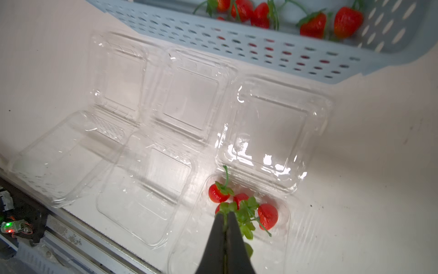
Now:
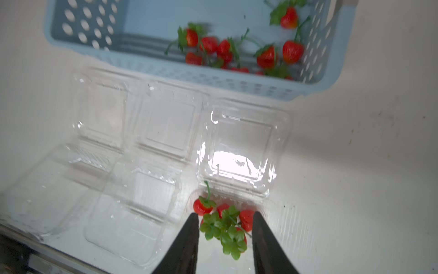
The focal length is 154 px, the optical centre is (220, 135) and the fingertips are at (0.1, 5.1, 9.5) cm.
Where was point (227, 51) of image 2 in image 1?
[265, 17]
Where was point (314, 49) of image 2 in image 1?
[386, 14]
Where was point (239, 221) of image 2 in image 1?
[258, 215]
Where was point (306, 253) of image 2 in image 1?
[330, 260]
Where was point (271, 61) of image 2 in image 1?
[319, 31]
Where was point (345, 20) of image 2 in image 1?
out of view
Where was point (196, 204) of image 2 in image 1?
[211, 189]
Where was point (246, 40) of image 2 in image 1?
[290, 2]
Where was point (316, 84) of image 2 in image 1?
[396, 54]
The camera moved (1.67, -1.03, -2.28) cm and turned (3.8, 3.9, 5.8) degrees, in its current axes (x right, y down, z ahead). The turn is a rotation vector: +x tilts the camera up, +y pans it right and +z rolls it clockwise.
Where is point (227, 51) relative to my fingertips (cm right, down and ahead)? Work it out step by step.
In image 1: (265, 17)
Lens distortion: small
Without the rotation = (265, 17) rotated by (-3.8, -3.9, -5.8) degrees = (241, 31)
Disparity in y = 31 − 51 = -20 px
Pixels from centre = 31 − 135 = -104 px
Depth = (focal length × move down − pixels from centre × move ahead) ÷ disparity = (154 × (-1.03) − (-104) × (-2.28)) ÷ (-20) = (-158.62 − 237.12) ÷ (-20) = -395.74 ÷ (-20) = 19.8 cm
Right of the camera ≈ 0.9 cm
Down from the camera ≈ -10.1 cm
Offset = (right, down, depth) − fingertips = (0.9, -10.1, 19.8) − (0.1, 5.1, 9.5) = (0.8, -15.2, 10.3) cm
Would the fingertips close on that exact spot? no
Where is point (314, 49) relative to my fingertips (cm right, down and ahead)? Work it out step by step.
In image 1: (386, 14)
Lens distortion: small
Without the rotation = (386, 14) rotated by (-3.8, -3.9, -5.8) degrees = (347, 23)
Disparity in x = 347 − 314 = 33 px
Pixels from centre = 347 − 220 = 127 px
Depth = (focal length × move right − pixels from centre × move ahead) ÷ disparity = (154 × 1.67 − 127 × (-2.28)) ÷ 33 = (257.18 − (-289.56)) ÷ 33 = 546.74 ÷ 33 = 16.6 cm
Right of the camera ≈ 10.2 cm
Down from the camera ≈ -8.7 cm
Offset = (right, down, depth) − fingertips = (10.2, -8.7, 16.6) − (0.1, 5.1, 9.5) = (10.1, -13.8, 7.1) cm
Would the fingertips close on that exact spot? no
